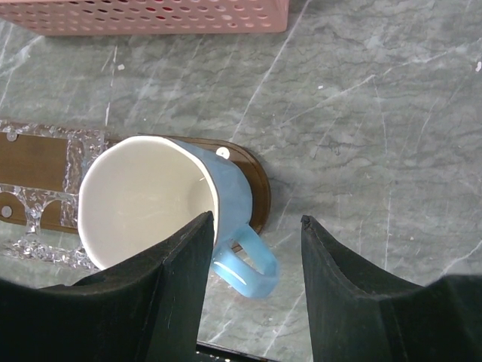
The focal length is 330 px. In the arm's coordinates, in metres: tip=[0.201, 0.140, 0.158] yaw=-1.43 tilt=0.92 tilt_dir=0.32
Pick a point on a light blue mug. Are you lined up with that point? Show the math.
Light blue mug: pixel (157, 180)
Where the gripper would land if lowered vertically: (299, 204)
Gap right in the picture: about -0.084 m
Gap up in the picture: about 0.020 m
Picture right, in the arm's axes = (cos(yaw), sin(yaw)) = (cos(-1.43), sin(-1.43)) = (0.140, -0.990)
Picture up, in the arm's axes = (-sin(yaw), cos(yaw)) = (0.990, 0.140)
Move = gap right * picture right + gap up * picture up = -0.084 * (0.140, -0.990) + 0.020 * (0.990, 0.140) = (0.008, 0.086) m
Target = tip + move = (0.201, 0.140) + (0.008, 0.086) = (0.209, 0.226) m
Length of the move = sqrt(0.008^2 + 0.086^2) = 0.086 m
Lined up (within 0.02 m)? 0.086 >= 0.02, so no
